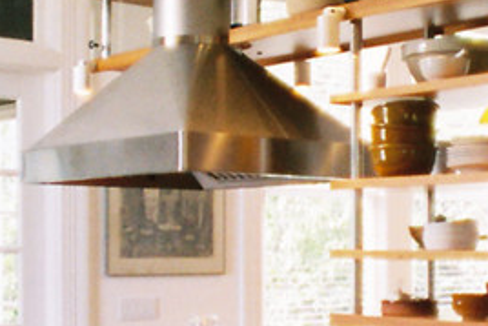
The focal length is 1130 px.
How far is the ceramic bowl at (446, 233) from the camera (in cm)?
296.9
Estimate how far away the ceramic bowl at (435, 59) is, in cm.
293.6
